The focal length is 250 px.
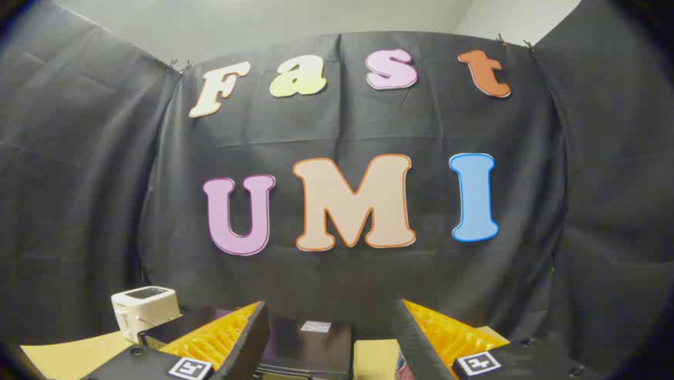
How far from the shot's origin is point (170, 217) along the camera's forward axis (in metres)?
0.83

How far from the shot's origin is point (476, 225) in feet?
2.18

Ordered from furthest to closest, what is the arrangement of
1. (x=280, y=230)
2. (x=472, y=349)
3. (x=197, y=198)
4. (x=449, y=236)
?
(x=197, y=198) > (x=280, y=230) > (x=449, y=236) > (x=472, y=349)

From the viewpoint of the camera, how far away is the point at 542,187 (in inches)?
24.62

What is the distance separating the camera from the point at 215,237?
31.15 inches

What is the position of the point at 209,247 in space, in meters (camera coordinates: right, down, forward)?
(-0.452, 0.228, 0.791)

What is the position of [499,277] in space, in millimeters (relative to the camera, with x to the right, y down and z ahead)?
(508, 302, 621)

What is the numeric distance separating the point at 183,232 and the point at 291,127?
601 millimetres

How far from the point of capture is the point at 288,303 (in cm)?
70.8

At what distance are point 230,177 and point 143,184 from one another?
0.46m

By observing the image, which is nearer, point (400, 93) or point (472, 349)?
point (472, 349)

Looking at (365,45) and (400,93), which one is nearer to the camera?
(400,93)

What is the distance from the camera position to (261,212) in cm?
77.1

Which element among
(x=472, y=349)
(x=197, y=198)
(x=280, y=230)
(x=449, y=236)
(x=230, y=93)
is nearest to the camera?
(x=472, y=349)

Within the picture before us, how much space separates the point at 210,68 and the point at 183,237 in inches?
36.62

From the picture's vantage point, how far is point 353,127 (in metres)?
0.78

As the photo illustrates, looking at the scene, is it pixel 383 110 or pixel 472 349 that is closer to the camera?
pixel 472 349

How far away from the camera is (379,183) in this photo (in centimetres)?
72.5

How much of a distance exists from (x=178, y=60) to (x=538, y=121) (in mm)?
1823

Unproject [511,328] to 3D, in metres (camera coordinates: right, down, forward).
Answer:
(0.615, 0.536, 0.584)

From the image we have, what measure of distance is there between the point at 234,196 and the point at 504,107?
40.00 inches

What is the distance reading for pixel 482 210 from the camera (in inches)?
26.25

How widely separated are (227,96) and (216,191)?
1.561 ft
